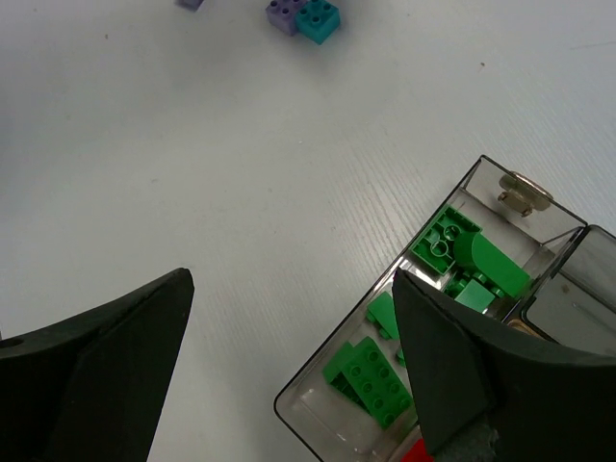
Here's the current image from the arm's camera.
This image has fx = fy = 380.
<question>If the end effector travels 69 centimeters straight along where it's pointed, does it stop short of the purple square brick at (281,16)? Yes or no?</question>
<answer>no</answer>
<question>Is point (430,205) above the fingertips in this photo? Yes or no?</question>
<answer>yes</answer>
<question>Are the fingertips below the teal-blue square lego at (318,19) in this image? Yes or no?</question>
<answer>yes</answer>
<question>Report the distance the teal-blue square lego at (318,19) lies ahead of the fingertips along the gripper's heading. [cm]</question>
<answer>30.9 centimeters</answer>
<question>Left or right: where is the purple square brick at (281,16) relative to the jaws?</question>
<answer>left</answer>
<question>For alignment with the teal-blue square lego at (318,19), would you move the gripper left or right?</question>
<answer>right</answer>
